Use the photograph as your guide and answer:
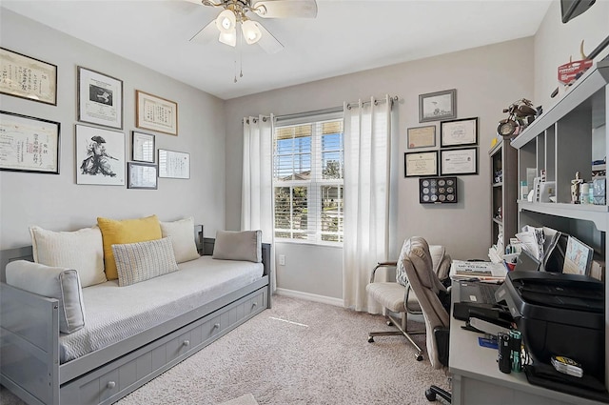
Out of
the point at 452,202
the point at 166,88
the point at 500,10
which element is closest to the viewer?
the point at 500,10

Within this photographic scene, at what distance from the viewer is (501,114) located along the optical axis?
8.55 ft

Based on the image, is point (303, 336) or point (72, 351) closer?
point (72, 351)

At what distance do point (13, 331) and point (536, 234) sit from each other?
3.05m

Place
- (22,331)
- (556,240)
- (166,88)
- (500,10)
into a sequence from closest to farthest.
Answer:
(556,240)
(22,331)
(500,10)
(166,88)

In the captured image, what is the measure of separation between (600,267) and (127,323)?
242 centimetres

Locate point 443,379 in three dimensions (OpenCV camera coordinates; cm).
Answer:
(96, 122, 200)

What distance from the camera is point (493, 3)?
6.74 ft

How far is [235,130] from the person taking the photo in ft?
13.2

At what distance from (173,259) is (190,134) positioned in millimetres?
1635

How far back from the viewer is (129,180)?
2.96 m

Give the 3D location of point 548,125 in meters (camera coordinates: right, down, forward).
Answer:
(1.05, -0.33, 1.25)

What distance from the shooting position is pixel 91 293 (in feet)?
7.13

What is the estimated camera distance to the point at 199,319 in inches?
95.0

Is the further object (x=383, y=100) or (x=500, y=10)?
(x=383, y=100)

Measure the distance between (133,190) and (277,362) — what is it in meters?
2.20

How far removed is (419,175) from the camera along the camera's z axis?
115 inches

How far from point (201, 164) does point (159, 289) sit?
1.90m

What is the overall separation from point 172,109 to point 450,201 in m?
3.18

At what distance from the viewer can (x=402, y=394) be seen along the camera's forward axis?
188 cm

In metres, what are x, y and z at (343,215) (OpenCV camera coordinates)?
(0.44, 0.15, 3.27)

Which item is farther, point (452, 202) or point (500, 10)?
point (452, 202)

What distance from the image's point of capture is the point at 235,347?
2.45m
